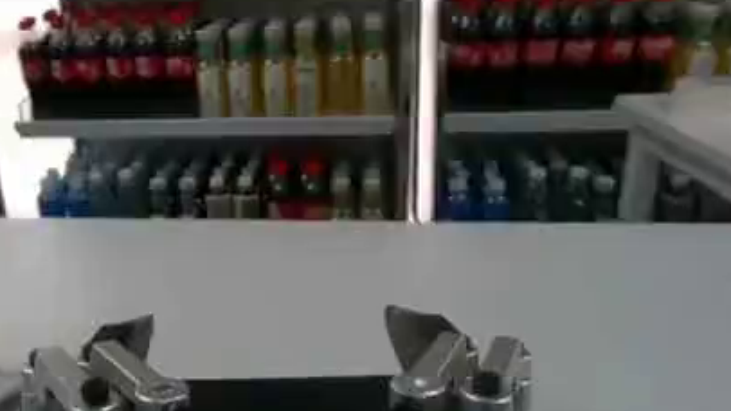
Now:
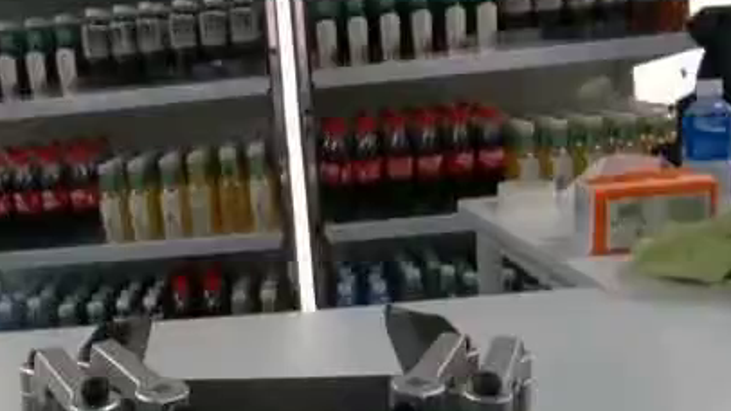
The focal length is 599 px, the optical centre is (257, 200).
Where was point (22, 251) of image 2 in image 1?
[115, 120]
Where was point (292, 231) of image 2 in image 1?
[410, 115]
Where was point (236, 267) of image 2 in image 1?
[338, 150]
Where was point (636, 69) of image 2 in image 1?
out of view
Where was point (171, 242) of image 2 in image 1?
[272, 120]
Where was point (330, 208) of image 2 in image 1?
[454, 93]
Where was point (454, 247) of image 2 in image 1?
[583, 147]
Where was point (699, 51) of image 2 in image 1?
out of view
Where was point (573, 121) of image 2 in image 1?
out of view
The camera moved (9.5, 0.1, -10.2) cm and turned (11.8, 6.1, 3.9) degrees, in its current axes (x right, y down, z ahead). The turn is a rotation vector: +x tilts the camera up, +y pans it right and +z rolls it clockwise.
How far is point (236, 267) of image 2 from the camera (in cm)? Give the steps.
Same point in image 1: (338, 150)
Lens distortion: small
Without the rotation = (338, 150) rotated by (-11.8, -6.1, -3.9) degrees = (274, 271)
Shift in x = 274 - 236 = 38 px
Pixels from centre = 274 - 257 = 17 px
Depth = (focal length × move right - pixels from centre × move ahead) / shift = (599 × 9.5 - 17 × (-10.2)) / 38 = (5690.5 - (-173.4)) / 38 = 5863.9 / 38 = 154.3 cm
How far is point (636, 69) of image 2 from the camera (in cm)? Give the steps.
Same point in image 1: out of view, so can't triangulate
Estimated depth ≈ 162.8 cm
